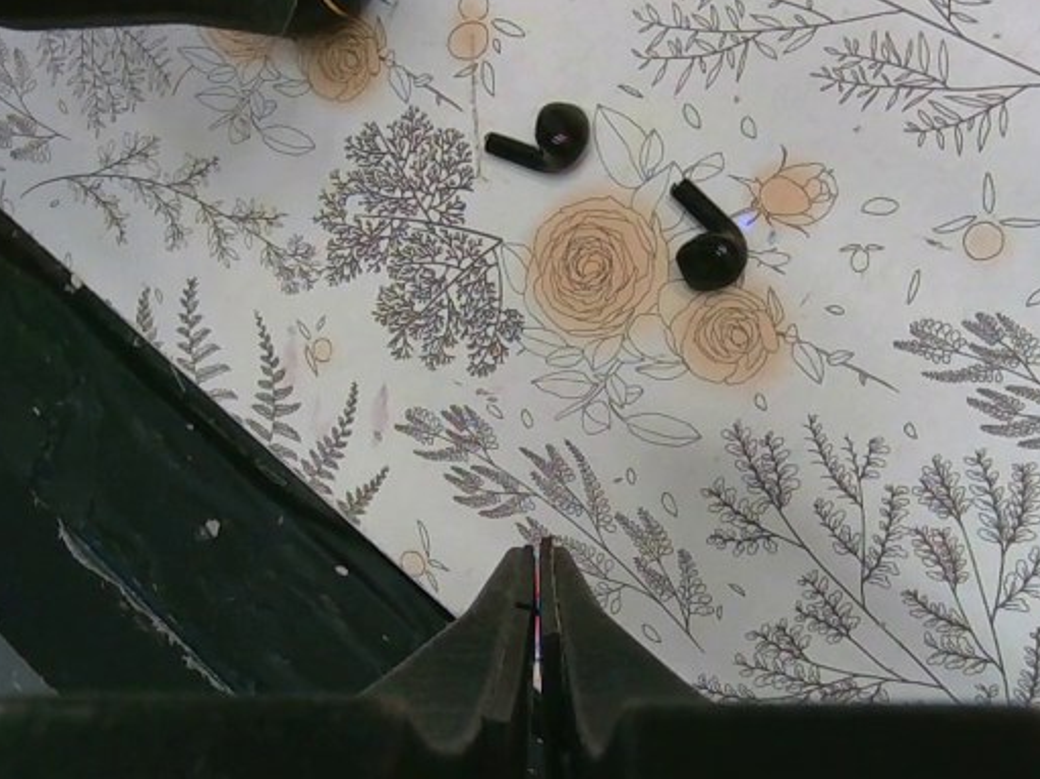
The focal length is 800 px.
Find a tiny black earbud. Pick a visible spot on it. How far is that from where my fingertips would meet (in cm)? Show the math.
Where the fingertips would meet: at (536, 565), depth ≈ 14.9 cm
Tiny black earbud: at (564, 123), depth ≈ 21.5 cm
Ahead = object depth − fingertip depth = 21.5 − 14.9 = 6.6 cm
Right of the fingertips ≈ 0.7 cm
Down from the fingertips ≈ -11.1 cm
Total distance = √(ahead² + right² + down²) = √(6.6² + 0.7² + (-11.1)²) = 12.9 cm
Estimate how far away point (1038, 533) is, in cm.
19.3
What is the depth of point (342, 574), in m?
0.259
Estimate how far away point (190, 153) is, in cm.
26.5
